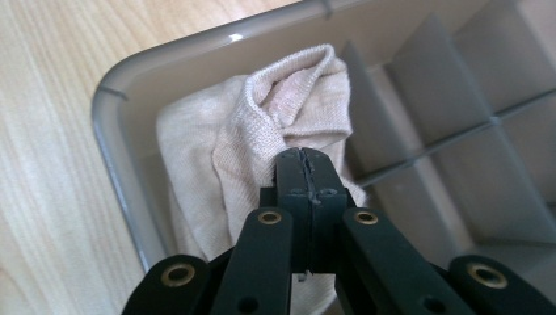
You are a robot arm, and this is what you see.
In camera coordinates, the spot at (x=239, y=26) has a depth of 11.5 cm.
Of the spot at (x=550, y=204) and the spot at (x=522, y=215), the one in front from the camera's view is the spot at (x=522, y=215).
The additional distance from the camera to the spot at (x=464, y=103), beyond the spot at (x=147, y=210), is 7.4 cm.
